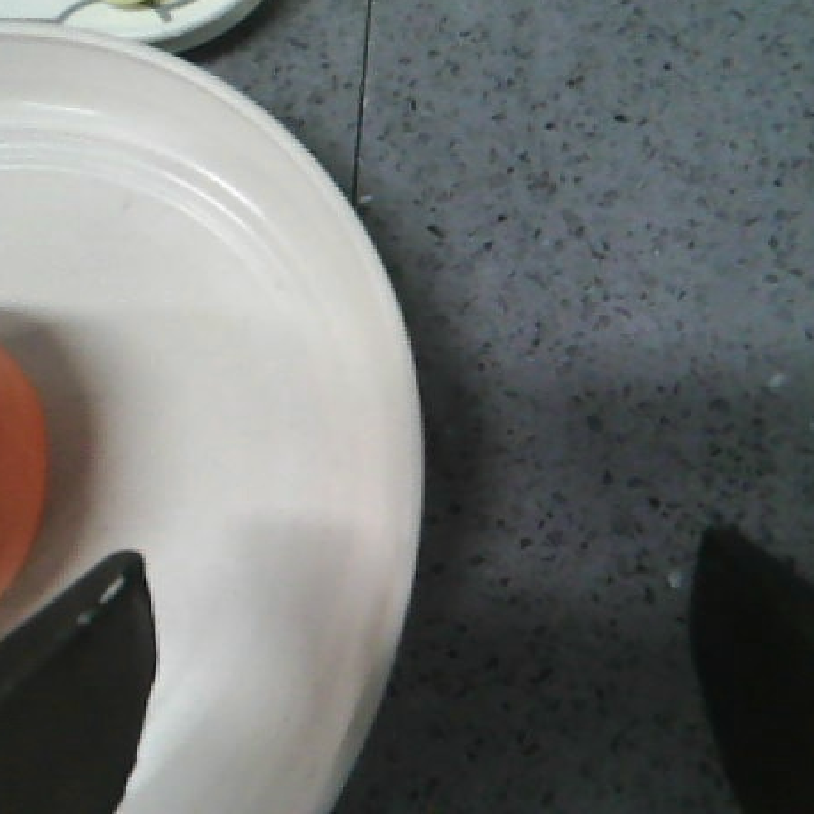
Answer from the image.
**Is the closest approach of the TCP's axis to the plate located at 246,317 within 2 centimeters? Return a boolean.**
false

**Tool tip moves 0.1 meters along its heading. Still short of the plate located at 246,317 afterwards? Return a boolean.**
false

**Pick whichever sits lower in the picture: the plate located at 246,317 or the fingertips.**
the fingertips

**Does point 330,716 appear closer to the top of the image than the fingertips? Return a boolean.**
false

